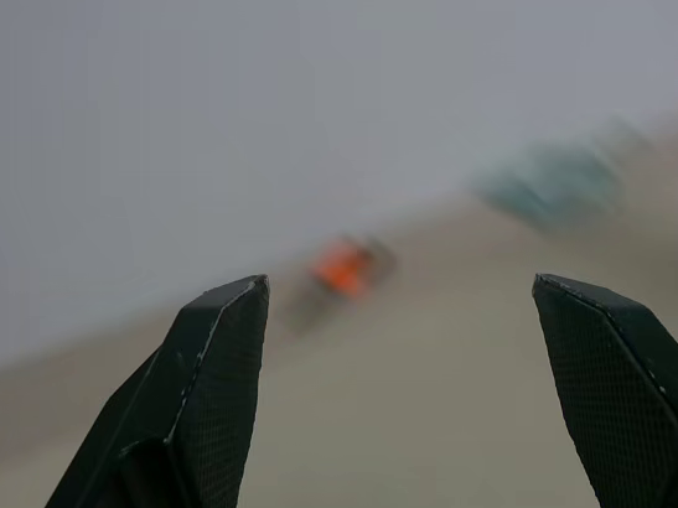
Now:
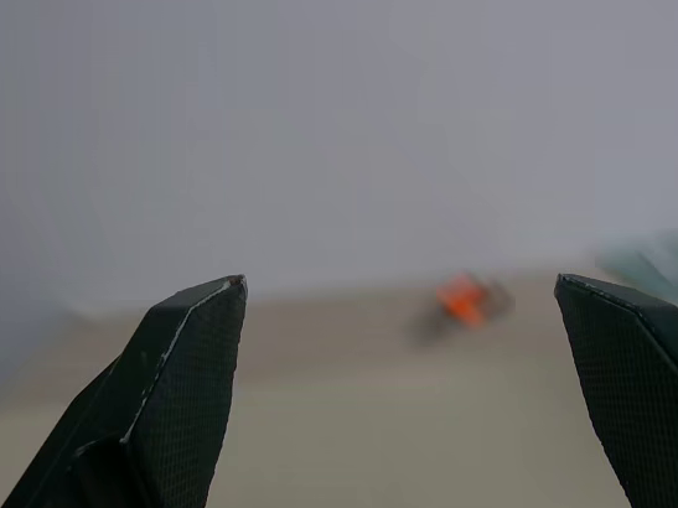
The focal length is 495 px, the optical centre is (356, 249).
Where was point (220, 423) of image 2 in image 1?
on the gripper
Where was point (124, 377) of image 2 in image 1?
on the gripper
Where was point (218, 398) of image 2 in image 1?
on the gripper
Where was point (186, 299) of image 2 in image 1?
on the gripper
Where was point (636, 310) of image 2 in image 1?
on the gripper
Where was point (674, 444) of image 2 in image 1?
on the gripper
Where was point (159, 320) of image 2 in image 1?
on the gripper
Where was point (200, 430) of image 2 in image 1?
on the gripper
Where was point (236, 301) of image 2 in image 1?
on the gripper
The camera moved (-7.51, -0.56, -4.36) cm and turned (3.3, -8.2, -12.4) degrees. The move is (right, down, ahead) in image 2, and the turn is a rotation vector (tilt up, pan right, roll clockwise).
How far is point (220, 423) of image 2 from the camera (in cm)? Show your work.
Same point in image 1: it moves with the camera, so can't triangulate
Estimated depth ≈ 8.5 cm
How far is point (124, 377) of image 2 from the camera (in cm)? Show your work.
Same point in image 1: it moves with the camera, so can't triangulate
Estimated depth ≈ 6.3 cm
